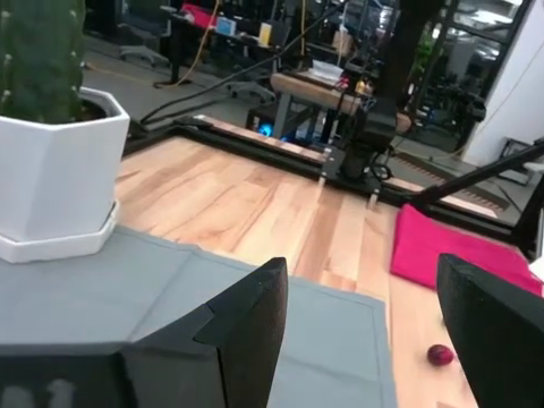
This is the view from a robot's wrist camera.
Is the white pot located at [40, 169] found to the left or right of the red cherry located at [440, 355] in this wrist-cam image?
Left.
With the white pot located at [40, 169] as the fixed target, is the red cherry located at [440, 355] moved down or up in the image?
Up.
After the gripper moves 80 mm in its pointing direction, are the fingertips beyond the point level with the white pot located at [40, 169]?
No.
